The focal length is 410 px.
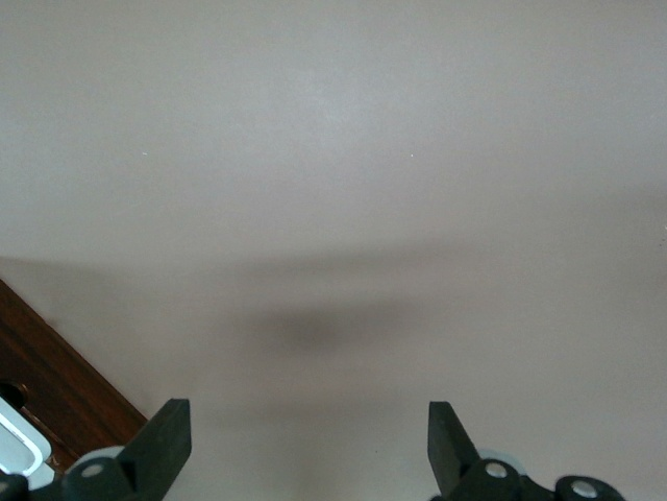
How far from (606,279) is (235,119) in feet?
1.746

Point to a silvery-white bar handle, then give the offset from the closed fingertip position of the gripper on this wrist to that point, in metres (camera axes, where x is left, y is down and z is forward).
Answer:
(20, 450), offset (0.306, 0.143, 0.243)

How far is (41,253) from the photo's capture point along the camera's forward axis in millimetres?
531

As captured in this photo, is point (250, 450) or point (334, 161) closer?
point (334, 161)

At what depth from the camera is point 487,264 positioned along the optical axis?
540 mm

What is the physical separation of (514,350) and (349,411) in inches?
9.92

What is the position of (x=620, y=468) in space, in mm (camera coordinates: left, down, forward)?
(-436, 325, 618)

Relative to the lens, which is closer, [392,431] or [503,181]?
[503,181]

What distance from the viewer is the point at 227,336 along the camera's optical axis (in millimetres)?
561

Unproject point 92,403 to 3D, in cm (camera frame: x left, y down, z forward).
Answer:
(32.1, 19.3, 52.7)

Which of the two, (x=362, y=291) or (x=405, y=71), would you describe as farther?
(x=362, y=291)

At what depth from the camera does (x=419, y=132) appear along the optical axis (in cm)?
49.8

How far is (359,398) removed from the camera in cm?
58.5

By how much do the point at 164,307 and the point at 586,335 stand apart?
0.589 meters

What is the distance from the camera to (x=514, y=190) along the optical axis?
51.7 cm

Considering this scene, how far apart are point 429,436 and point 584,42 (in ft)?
1.709

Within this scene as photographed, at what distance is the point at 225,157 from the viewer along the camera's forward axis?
1.650ft

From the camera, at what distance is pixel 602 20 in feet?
1.541
